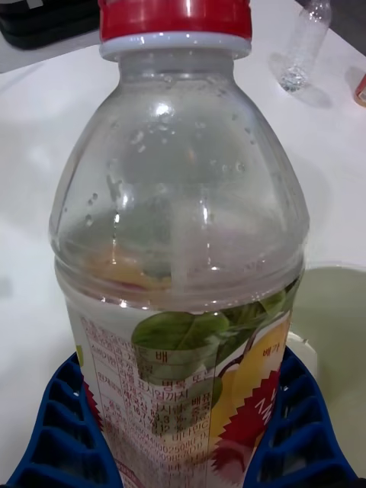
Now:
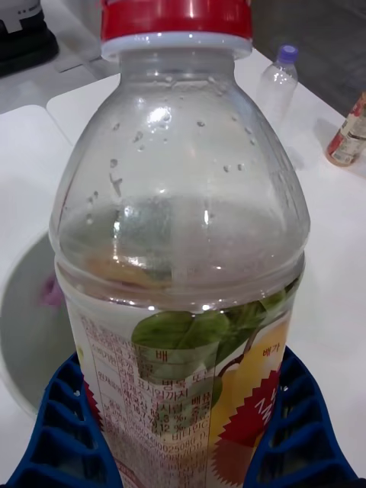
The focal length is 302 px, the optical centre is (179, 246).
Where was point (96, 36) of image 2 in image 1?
hidden
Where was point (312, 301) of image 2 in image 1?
[325, 209]
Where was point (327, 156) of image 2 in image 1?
[355, 98]
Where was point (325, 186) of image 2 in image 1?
[349, 122]
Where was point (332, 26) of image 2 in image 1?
out of view
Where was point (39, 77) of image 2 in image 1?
[89, 43]
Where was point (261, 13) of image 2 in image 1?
out of view
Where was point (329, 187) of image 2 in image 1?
[353, 123]
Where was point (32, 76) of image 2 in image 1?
[83, 42]
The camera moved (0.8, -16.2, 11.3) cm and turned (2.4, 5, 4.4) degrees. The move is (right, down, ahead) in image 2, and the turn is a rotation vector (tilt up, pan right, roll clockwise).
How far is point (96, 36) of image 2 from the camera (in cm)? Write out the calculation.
Match in image 1: hidden, so can't triangulate
Estimated depth: about 215.7 cm
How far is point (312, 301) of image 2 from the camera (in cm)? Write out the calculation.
Match in image 1: (325, 209)
Lens distortion: small
Without the rotation = (325, 209) rotated by (-2.4, -5, -4.4) degrees = (291, 213)
Shift in y = 213 - 301 = -88 px
Pixels from centre = 213 - 246 = -33 px
Depth = (focal length * move down - pixels from centre * move ahead) / shift = (302 * (-16.2) - (-33) * 11.3) / (-88) = (-4892.4 - (-372.9)) / (-88) = -4519.5 / (-88) = 51.4 cm
